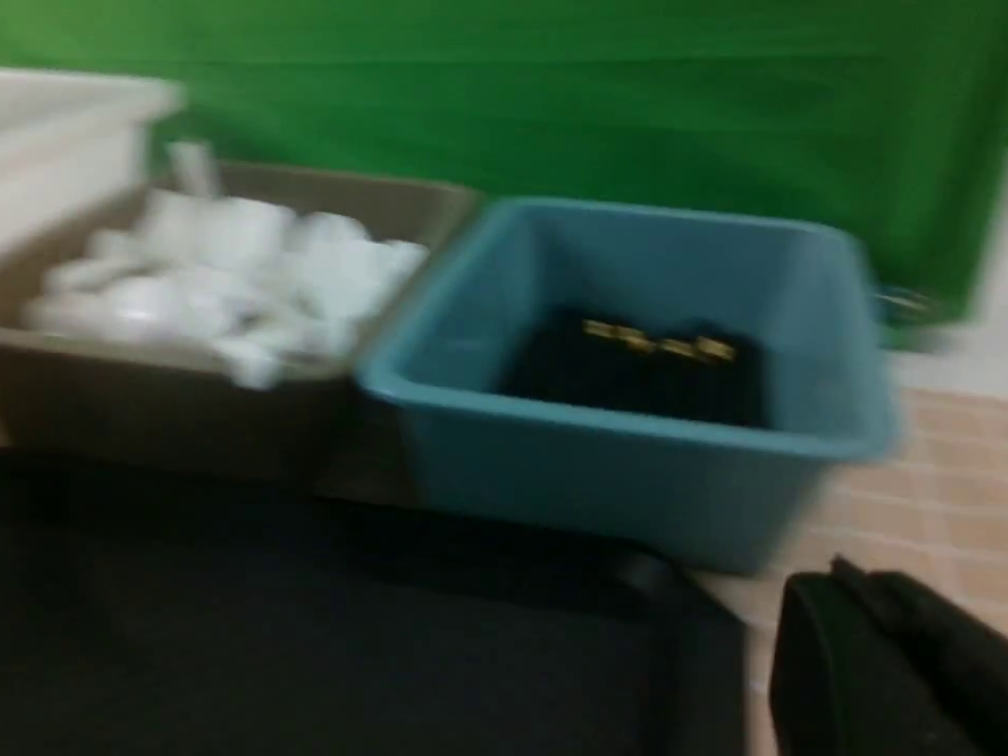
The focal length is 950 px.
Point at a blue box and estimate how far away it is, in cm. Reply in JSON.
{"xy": [688, 486], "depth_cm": 41.2}
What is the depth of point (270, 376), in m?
0.42
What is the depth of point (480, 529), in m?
0.45
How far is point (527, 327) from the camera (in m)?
0.64
